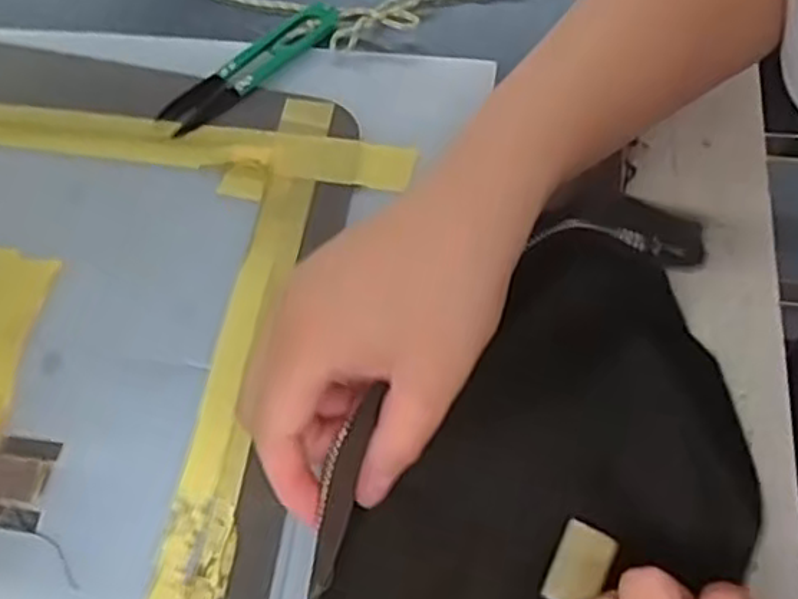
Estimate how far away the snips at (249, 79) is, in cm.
43.5
